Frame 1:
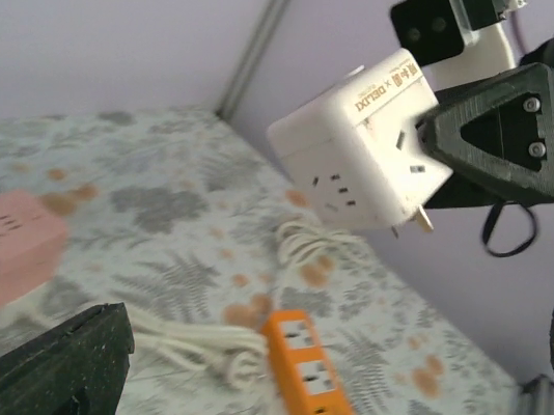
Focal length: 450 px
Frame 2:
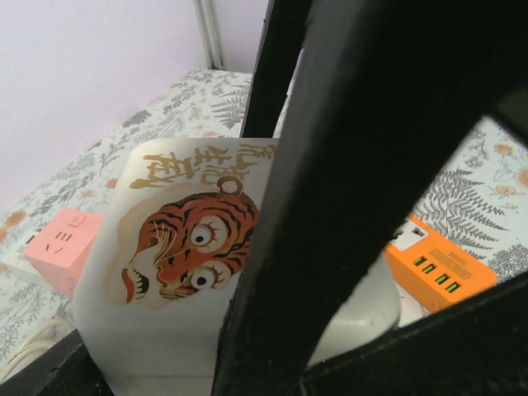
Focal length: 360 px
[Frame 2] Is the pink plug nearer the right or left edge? left
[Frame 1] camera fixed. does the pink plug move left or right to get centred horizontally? right
